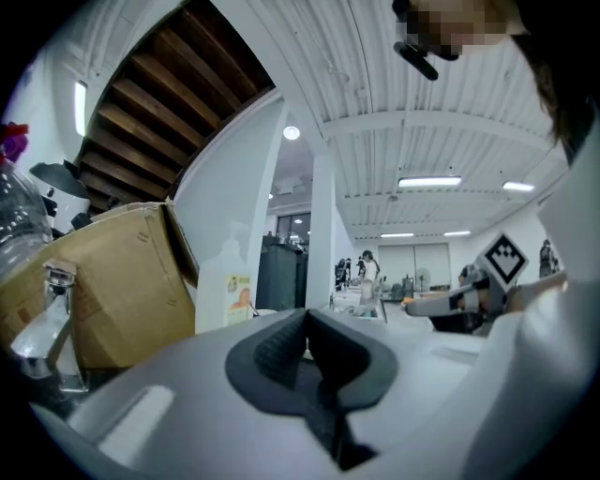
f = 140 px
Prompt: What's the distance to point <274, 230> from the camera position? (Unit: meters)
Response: 6.2

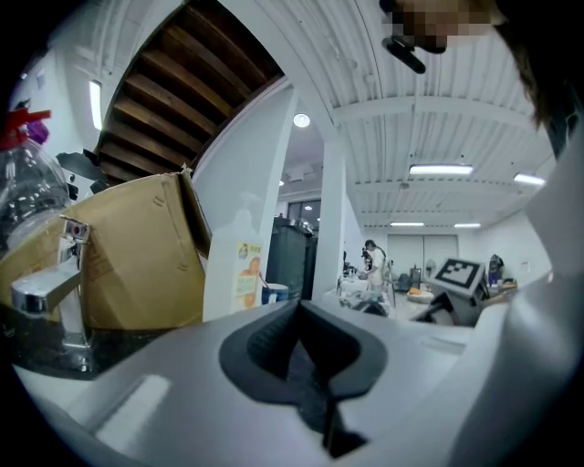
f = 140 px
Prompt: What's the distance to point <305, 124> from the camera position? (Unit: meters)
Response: 3.6

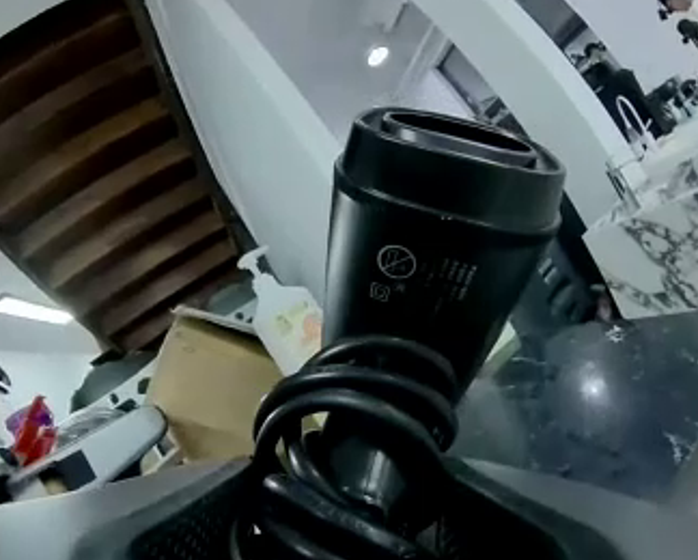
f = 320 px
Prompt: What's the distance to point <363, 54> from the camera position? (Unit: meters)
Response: 5.4

